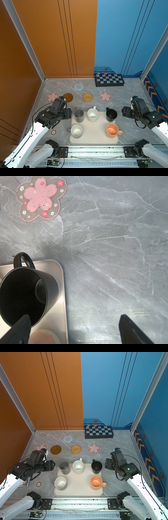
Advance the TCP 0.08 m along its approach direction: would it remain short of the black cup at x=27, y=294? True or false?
True
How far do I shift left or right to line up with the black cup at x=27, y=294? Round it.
0.10 m left
